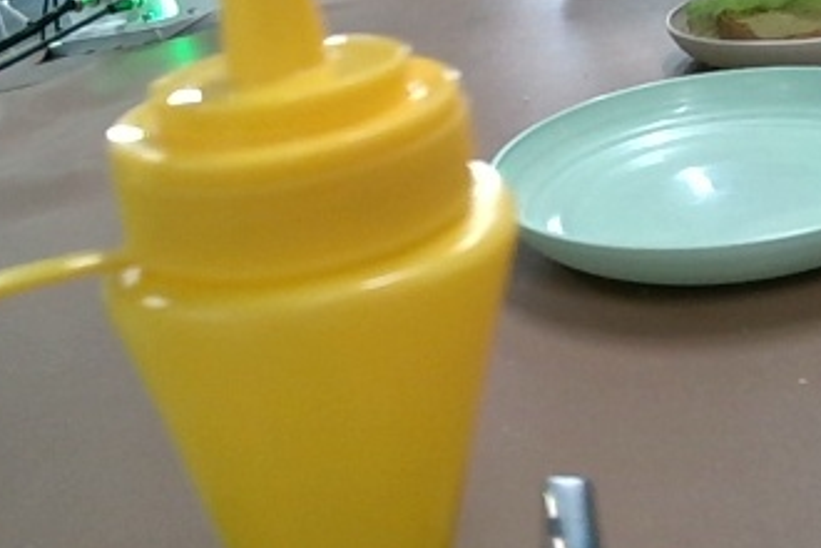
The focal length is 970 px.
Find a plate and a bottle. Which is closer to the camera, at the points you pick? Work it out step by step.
Plate: pixel (715, 178), depth ≈ 42.0 cm
Bottle: pixel (307, 290), depth ≈ 6.8 cm
Comparison: 6.8 < 42.0
Answer: bottle
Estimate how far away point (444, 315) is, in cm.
7.2
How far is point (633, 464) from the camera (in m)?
0.262
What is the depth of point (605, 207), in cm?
41.1
